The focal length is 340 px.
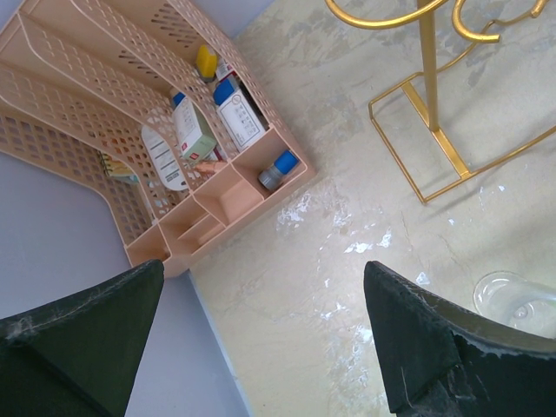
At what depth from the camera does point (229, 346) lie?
1.863 ft

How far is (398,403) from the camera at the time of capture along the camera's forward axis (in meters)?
0.106

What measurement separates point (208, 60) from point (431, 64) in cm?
43.0

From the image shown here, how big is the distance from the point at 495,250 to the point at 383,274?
37.5cm

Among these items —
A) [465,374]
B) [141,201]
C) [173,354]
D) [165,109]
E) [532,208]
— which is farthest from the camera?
[141,201]

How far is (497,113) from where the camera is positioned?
1.416 feet

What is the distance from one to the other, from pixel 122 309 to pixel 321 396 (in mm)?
468

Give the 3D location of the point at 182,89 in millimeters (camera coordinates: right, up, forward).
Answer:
(-150, 181, 502)

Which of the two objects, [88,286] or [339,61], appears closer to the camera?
[88,286]

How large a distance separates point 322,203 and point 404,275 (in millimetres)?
157

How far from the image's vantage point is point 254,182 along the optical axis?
1.705 feet

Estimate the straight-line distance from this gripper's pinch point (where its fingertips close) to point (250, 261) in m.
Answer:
0.422

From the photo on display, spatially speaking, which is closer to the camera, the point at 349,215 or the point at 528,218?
the point at 528,218

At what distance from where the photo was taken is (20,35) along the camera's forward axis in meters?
0.444

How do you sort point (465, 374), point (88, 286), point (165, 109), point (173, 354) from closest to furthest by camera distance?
1. point (465, 374)
2. point (88, 286)
3. point (173, 354)
4. point (165, 109)

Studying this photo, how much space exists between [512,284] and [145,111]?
1.906 feet

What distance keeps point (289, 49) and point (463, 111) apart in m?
0.295

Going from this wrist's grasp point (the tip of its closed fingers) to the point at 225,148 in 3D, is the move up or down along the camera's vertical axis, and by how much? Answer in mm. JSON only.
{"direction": "up", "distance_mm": 119}

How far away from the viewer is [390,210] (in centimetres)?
47.7

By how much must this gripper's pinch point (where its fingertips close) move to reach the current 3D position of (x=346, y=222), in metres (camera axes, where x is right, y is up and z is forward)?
(0.103, 0.008, 0.354)

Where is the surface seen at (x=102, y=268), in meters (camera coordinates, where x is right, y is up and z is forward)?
(-0.279, -0.087, 0.520)

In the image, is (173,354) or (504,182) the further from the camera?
(173,354)

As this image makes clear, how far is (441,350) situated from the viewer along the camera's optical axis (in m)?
0.078

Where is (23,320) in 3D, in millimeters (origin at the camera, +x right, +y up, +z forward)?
(-62, -26, 80)

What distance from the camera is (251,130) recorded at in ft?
1.762

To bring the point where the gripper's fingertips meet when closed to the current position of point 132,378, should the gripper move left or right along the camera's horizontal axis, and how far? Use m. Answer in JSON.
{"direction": "left", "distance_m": 0.045}

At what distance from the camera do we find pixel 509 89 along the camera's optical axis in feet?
1.405
